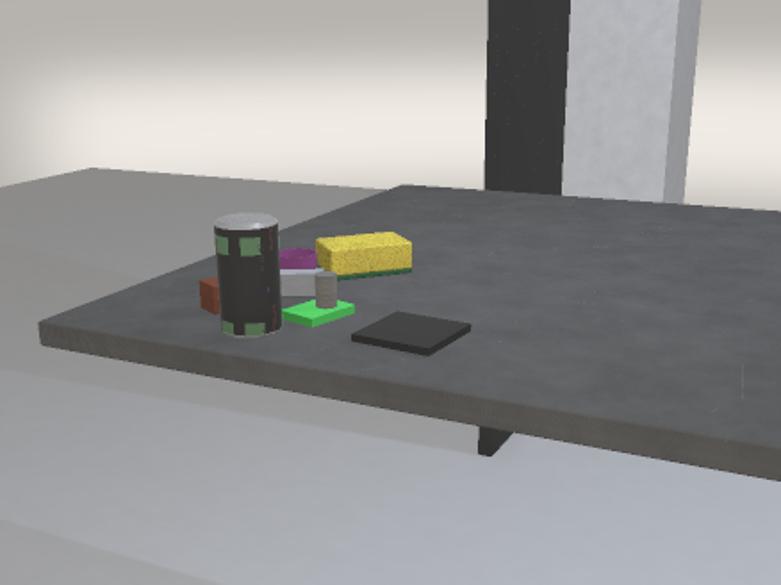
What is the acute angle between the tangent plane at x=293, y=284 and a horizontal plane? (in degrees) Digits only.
90
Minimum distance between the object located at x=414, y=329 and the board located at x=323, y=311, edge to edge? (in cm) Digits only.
5.2
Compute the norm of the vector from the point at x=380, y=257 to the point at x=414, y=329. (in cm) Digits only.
24.6
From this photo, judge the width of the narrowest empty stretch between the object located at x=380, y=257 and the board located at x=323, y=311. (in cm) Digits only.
10.4
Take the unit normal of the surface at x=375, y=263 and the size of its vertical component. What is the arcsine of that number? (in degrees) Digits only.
1
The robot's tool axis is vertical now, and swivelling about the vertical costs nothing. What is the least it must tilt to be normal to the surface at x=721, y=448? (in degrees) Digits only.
89
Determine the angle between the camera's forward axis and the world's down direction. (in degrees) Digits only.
74
